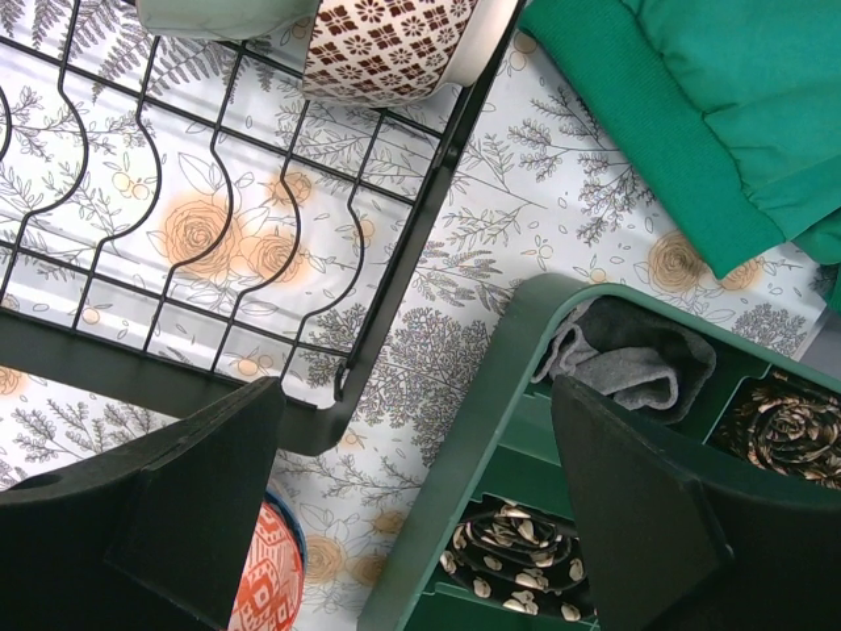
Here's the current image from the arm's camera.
<question>What advance is still needed to bring the fingertips level with the dish rack at pixel (x=124, y=364)? (in millimetres)</question>
<answer>73 mm</answer>
<question>In the approach direction, what's the distance between the fingertips and the green compartmented tray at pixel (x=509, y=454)? (in millimetres)</question>
<answer>64 mm</answer>
<question>Left/right offset of the green compartmented tray with respect to the end effector? (in millimetres)</question>
<answer>57 mm to the right</answer>
<question>Quick one: lateral offset from the jaws to the dish rack at pixel (x=124, y=364)? (in millimetres)</question>
<answer>155 mm to the left</answer>
